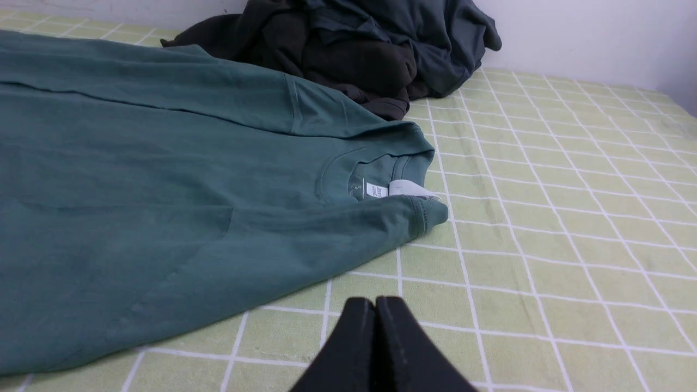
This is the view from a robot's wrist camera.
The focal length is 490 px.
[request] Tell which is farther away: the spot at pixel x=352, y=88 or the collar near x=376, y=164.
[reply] Looks like the spot at pixel x=352, y=88.
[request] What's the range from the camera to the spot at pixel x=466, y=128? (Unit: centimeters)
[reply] That's 61 centimeters.
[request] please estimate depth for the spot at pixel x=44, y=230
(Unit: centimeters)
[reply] Close to 33 centimeters.
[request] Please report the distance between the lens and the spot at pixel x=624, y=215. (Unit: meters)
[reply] Depth: 0.48 meters.
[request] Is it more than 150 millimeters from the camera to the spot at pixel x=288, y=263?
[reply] yes
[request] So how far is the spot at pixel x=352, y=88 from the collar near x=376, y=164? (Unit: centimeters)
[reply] It comes to 16 centimeters.
